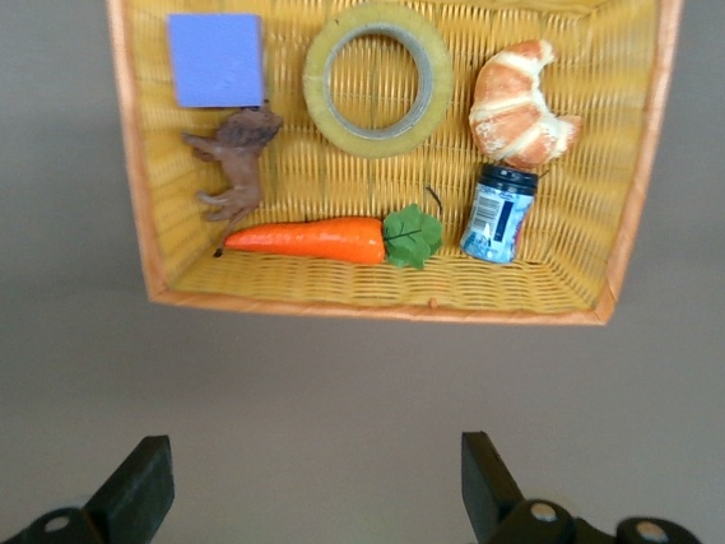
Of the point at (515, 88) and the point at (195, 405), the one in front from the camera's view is the point at (515, 88).
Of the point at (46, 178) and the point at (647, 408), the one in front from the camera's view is the point at (46, 178).
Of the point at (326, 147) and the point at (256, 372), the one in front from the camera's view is the point at (326, 147).
